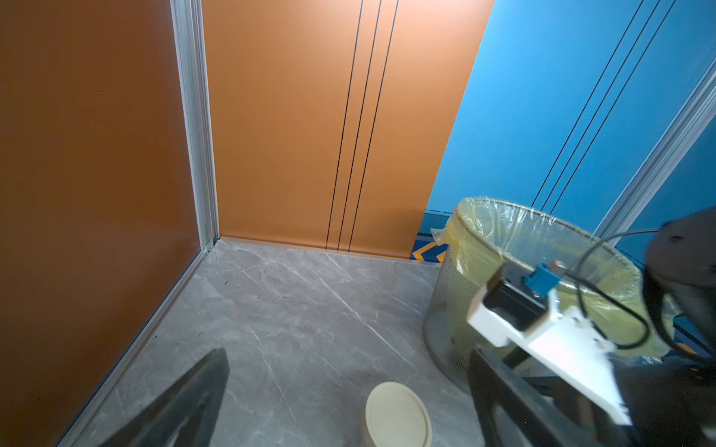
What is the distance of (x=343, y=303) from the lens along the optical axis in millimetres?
590

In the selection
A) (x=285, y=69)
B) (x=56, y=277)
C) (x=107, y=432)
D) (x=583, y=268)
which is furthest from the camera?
(x=285, y=69)

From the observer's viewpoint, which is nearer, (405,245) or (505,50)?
(505,50)

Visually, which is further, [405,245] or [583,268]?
[405,245]

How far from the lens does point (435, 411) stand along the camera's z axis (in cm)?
42.6

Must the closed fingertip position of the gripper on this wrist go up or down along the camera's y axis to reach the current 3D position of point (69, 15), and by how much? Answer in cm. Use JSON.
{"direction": "up", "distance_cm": 27.7}

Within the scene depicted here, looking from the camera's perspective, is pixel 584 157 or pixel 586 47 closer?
pixel 586 47

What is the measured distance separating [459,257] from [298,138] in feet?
1.501

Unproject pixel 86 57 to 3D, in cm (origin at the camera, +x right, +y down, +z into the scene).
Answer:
(-34.1, -19.6, 32.3)

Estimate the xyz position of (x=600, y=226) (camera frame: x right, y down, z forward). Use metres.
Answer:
(0.798, 0.021, 0.799)

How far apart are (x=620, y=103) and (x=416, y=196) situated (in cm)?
54.3

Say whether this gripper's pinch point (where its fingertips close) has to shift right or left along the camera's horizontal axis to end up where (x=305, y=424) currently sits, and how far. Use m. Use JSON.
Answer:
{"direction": "left", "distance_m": 0.068}

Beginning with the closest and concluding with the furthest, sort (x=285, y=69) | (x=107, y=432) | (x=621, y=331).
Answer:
1. (x=621, y=331)
2. (x=107, y=432)
3. (x=285, y=69)

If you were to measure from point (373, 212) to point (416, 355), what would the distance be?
37.0cm

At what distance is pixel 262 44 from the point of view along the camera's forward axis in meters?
0.537

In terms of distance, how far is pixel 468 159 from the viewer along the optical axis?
681 mm

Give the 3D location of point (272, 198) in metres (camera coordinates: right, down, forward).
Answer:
(-0.219, -0.055, 0.704)

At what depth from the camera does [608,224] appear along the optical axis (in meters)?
0.779

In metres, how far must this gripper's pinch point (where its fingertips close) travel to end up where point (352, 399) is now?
0.399

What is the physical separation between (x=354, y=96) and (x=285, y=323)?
0.502 m

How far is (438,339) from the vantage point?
51.8 centimetres

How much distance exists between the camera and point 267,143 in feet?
2.078

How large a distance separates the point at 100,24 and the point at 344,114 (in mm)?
422

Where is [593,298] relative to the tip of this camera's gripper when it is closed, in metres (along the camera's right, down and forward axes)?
(0.293, 0.039, 0.206)

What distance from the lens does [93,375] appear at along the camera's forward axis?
1.255ft

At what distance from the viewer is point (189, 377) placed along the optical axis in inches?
3.02

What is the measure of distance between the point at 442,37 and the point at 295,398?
721 millimetres
